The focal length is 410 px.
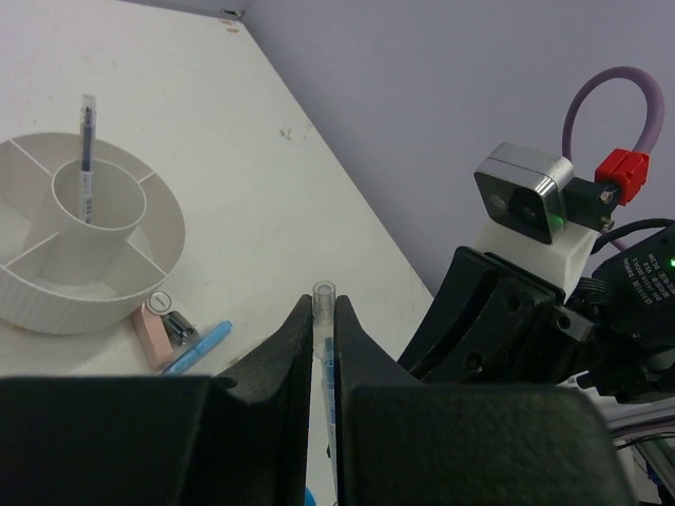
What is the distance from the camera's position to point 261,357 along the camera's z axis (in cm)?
9.1

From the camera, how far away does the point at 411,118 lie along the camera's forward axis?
73.4 centimetres

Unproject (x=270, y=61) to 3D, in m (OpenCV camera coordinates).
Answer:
(-0.151, -0.399, 0.838)

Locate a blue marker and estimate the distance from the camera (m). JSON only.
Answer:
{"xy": [200, 346], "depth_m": 0.396}

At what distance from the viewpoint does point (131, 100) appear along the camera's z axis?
1.679 ft

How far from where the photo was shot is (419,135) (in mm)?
737

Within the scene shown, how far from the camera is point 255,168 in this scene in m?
0.609

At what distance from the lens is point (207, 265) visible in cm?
47.1

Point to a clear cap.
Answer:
(324, 290)

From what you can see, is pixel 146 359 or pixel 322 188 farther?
pixel 322 188

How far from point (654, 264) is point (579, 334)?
2.95 inches

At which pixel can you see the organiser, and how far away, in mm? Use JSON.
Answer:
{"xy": [105, 306], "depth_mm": 294}

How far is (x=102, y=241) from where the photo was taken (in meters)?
0.296

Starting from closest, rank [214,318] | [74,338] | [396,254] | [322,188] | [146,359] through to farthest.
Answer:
[74,338], [146,359], [214,318], [322,188], [396,254]

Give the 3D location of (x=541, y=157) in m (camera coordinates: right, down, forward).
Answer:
(0.092, -0.046, 0.190)

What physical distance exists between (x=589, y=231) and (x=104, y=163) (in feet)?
1.057

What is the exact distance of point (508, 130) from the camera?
2.171 ft

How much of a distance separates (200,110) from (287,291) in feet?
0.968

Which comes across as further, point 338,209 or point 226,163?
point 338,209

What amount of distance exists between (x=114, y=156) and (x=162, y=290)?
0.458ft
